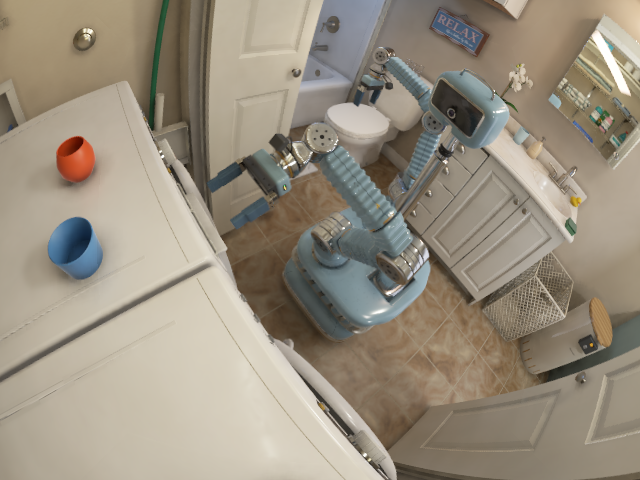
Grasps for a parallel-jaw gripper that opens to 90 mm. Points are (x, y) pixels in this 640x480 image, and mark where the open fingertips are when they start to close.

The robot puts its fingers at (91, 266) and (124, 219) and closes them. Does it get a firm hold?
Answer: No

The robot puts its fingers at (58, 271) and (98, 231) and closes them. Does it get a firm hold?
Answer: Yes

